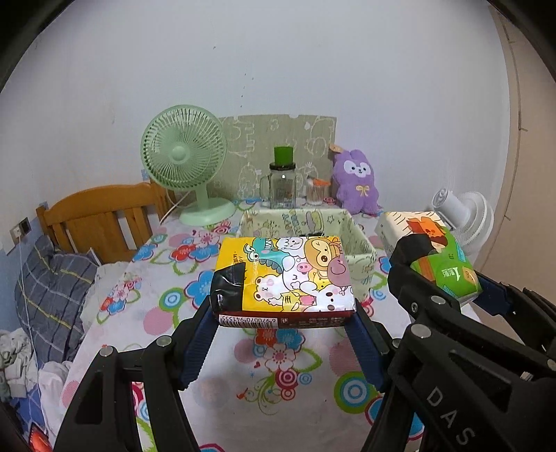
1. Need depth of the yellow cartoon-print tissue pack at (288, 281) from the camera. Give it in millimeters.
106 mm
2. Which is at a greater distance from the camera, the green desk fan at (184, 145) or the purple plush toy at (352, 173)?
the purple plush toy
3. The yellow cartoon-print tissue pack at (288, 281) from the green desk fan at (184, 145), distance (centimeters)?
42.8 cm
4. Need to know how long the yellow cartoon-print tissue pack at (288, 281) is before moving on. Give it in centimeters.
7.2 cm
